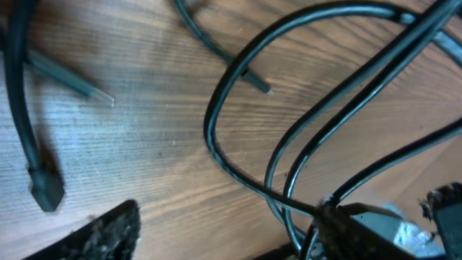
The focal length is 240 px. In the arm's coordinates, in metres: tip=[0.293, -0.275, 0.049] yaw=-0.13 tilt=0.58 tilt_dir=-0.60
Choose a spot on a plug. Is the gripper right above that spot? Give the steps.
Plug: at (47, 191)
Going straight down, the gripper lands at: (178, 130)
Error right in the image ~ -0.068 m
Error up in the image ~ -0.009 m
Image right, in the arm's axes = (cos(yaw), sin(yaw)) = (cos(-0.13), sin(-0.13)) = (0.992, -0.130)
Image up, in the arm's axes = (-sin(yaw), cos(yaw)) = (0.130, 0.992)
Move = error right * image right + error up * image up = -0.068 * (0.992, -0.130) + (-0.009) * (0.130, 0.992) = (-0.069, 0.000) m
New position = tip + move = (0.293, -0.275) + (-0.069, 0.000) = (0.224, -0.275) m
Length of the move = sqrt((-0.069)**2 + 0.000**2) = 0.069 m
Lined up (within 0.02 m)? 0.069 >= 0.02, so no
